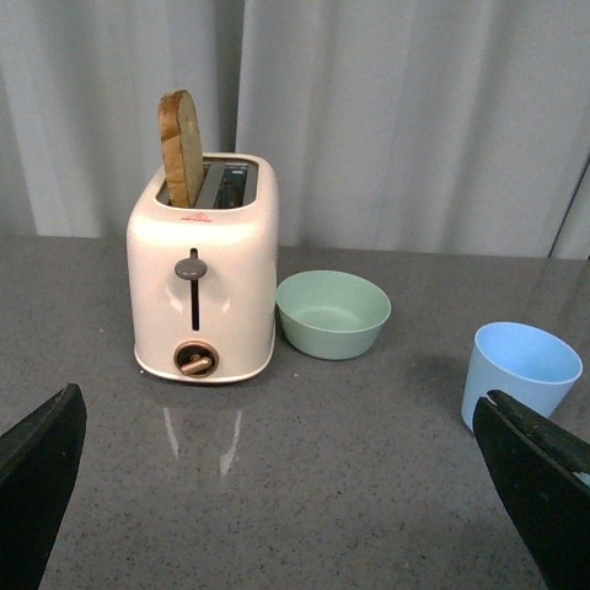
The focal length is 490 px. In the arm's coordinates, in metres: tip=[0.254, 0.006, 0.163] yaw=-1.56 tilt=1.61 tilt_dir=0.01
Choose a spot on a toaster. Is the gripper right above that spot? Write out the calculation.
Toaster: pixel (204, 283)
Where the gripper would land: below the image
Offset right in the image: about -0.026 m
Offset up in the image: about 0.268 m
Image right, in the arm's axes = (cos(yaw), sin(yaw)) = (cos(-1.56), sin(-1.56)) = (0.011, -1.000)
Image up, in the arm's axes = (-sin(yaw), cos(yaw)) = (1.000, 0.011)
Move = offset right * image right + offset up * image up = -0.026 * (0.011, -1.000) + 0.268 * (1.000, 0.011) = (0.268, 0.029) m
Goal = tip + move = (0.254, 0.006) + (0.268, 0.029) = (0.522, 0.035) m
Length of the move = sqrt(0.268^2 + 0.029^2) = 0.270 m
Lined up (within 0.02 m)? 0.270 >= 0.02, so no
